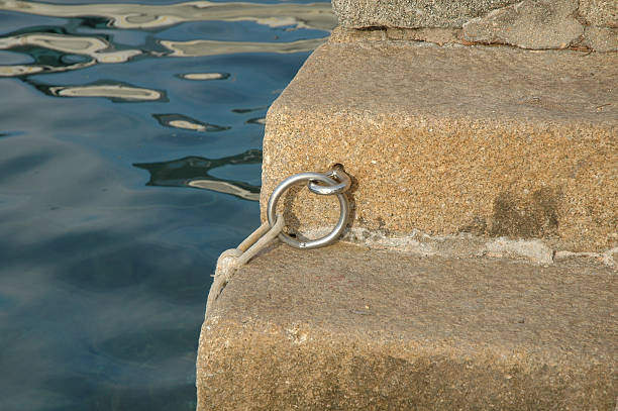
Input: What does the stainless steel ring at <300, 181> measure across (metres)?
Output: 0.12
